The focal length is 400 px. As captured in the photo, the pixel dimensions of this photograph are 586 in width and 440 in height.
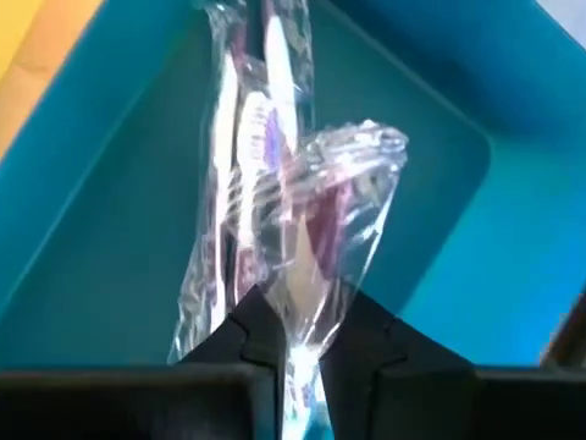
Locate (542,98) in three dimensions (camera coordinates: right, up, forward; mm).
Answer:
(102, 50, 169)

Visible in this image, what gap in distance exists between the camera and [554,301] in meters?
0.159

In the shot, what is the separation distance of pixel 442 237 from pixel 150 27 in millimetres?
168

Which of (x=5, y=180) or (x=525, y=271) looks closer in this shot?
(x=5, y=180)

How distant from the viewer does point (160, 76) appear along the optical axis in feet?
0.543

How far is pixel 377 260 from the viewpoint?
20.4 centimetres

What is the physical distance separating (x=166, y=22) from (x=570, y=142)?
17.9cm

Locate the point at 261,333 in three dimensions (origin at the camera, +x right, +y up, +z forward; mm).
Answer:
(-5, -19, 68)

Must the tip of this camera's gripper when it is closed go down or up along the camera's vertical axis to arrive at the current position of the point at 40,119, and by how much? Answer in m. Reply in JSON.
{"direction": "up", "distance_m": 0.046}

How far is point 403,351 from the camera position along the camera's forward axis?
6.5cm

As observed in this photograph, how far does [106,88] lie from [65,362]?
0.397 feet

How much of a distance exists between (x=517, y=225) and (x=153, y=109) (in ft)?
0.564

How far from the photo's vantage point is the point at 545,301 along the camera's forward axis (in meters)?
0.162

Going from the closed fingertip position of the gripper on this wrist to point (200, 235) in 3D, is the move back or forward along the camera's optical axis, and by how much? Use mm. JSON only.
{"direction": "forward", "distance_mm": 67}

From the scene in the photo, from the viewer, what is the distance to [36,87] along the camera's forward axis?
0.154 metres

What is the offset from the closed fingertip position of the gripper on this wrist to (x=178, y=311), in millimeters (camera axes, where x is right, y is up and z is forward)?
(-55, -24, 70)

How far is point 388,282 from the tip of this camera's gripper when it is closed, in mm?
109

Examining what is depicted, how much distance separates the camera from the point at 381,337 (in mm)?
69

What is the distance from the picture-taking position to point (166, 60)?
0.543ft

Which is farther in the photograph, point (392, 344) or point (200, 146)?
point (200, 146)

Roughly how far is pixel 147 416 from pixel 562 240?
0.599 feet

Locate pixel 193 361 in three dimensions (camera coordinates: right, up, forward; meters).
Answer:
(-0.015, -0.021, 0.058)

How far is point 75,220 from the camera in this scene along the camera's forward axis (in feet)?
0.536

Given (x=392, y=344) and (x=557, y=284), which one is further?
(x=557, y=284)

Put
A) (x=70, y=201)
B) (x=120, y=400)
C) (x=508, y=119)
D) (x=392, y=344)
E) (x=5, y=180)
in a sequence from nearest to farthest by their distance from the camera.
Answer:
(x=120, y=400)
(x=392, y=344)
(x=5, y=180)
(x=70, y=201)
(x=508, y=119)

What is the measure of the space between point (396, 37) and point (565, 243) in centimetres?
11.3

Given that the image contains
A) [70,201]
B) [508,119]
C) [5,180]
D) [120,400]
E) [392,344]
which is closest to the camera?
[120,400]
